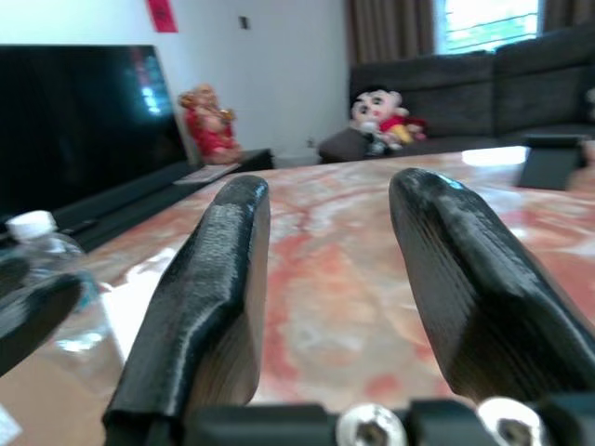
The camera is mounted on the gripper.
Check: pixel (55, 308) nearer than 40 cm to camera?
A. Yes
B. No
A
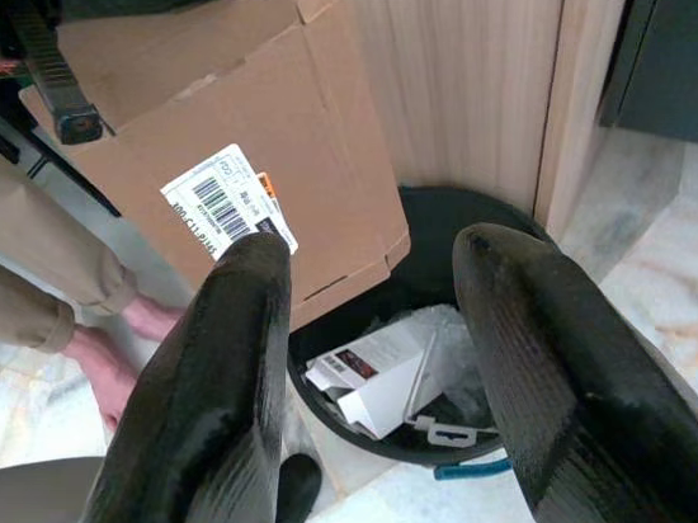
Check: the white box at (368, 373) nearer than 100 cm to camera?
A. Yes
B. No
A
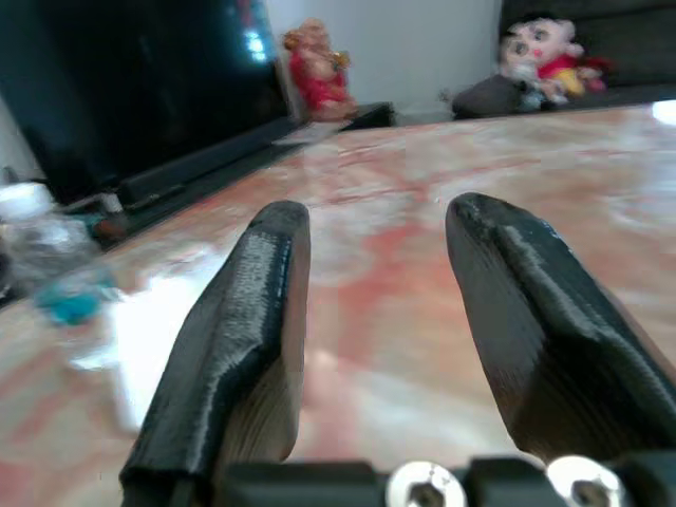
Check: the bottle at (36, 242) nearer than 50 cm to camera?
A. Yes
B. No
A
